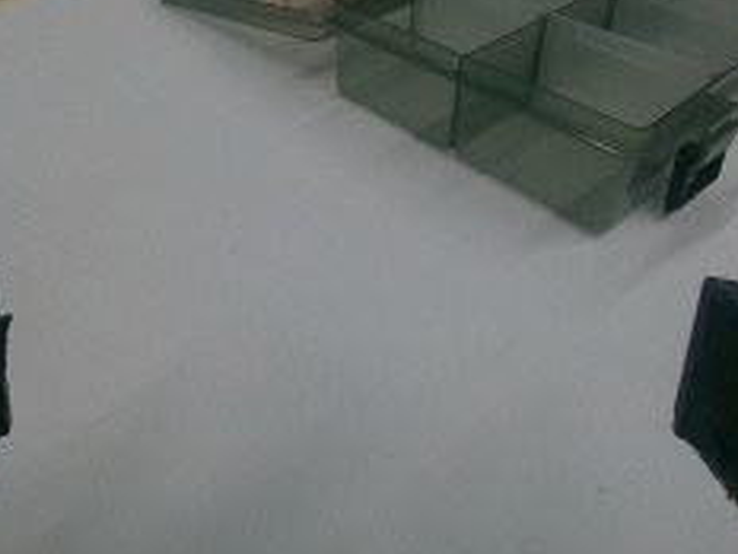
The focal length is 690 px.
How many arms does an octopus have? Eight arms
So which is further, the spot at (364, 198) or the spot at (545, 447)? That's the spot at (364, 198).
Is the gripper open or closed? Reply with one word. Open
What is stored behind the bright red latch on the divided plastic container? The latch on the container is black, not bright red.
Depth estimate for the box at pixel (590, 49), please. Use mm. Around 251 mm.
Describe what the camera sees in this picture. A see-through, greenish-grey plastic container with dividers sits at the top right of a plain pale surface, and part of another translucent piece is visible at the top edge. Dark gripper fingers show at the left and right edges. Most of the surface between them is empty.
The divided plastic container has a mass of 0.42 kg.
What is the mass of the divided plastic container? The divided plastic container has a mass of 0.42 kg.
